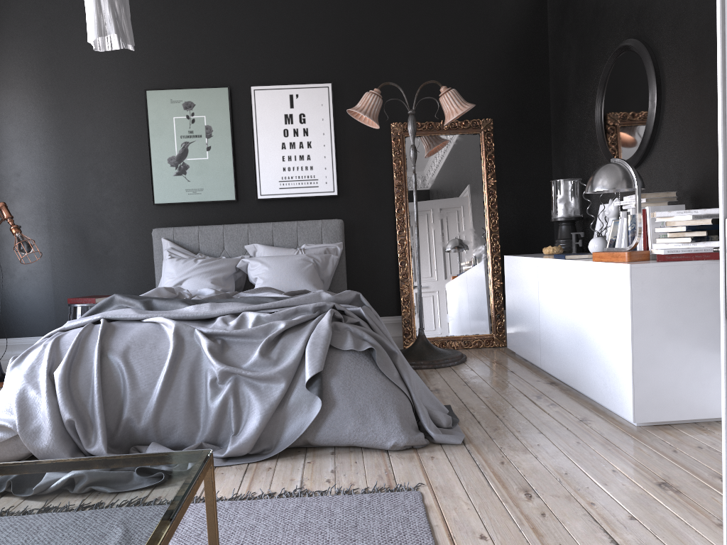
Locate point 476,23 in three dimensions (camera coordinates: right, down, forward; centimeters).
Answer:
(108, -251, 603)

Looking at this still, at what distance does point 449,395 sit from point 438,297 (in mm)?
1856

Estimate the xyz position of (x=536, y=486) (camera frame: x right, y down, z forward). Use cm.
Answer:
(73, 85, 267)

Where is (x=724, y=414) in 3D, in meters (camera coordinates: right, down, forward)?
(1.09, 0.39, 1.89)

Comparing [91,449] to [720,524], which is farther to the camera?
[91,449]

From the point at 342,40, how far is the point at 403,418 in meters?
4.09

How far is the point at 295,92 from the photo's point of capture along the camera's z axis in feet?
19.5

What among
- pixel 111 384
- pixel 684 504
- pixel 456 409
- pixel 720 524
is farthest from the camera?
pixel 456 409

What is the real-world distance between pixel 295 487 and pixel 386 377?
2.73ft

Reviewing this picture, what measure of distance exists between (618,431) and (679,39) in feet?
7.89

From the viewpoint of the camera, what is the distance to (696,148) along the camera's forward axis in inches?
147

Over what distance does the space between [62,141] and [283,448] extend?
13.9ft

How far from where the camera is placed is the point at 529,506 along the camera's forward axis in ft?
8.12

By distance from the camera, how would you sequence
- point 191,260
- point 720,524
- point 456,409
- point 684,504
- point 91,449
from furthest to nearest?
point 191,260 > point 456,409 > point 91,449 > point 684,504 > point 720,524

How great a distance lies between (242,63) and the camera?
234 inches

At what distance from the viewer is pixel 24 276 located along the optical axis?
19.6 feet

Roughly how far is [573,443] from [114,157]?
4827 mm

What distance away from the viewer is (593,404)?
3880 mm

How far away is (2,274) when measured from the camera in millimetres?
5391

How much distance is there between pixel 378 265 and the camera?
614cm

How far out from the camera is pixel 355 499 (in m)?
2.61

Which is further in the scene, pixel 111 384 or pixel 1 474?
pixel 111 384

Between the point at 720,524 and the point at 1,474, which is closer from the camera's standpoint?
the point at 1,474
